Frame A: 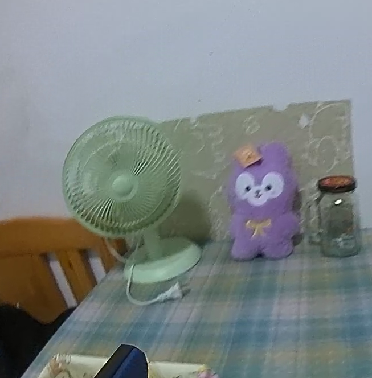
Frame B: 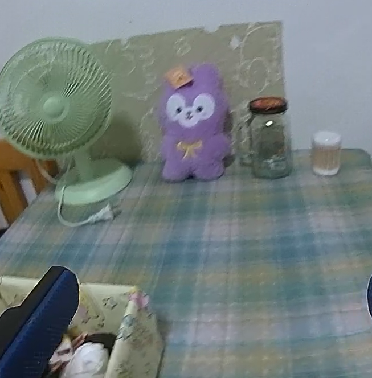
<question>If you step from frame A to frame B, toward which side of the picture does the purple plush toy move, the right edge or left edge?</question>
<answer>left edge</answer>
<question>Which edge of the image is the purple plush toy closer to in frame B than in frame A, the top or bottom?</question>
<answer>top</answer>
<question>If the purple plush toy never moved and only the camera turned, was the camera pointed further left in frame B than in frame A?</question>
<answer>no</answer>
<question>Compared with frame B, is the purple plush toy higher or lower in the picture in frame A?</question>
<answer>lower</answer>
